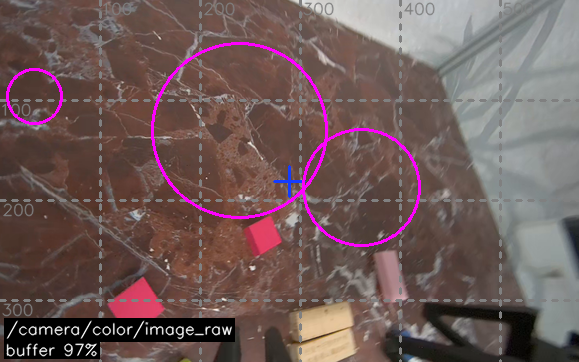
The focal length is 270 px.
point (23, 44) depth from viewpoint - 217 mm.
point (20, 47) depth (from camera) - 215 mm.
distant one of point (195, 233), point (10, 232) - Point (195, 233).
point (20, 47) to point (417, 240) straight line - 547 mm.
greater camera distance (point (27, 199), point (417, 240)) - Point (417, 240).
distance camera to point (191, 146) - 282 mm.
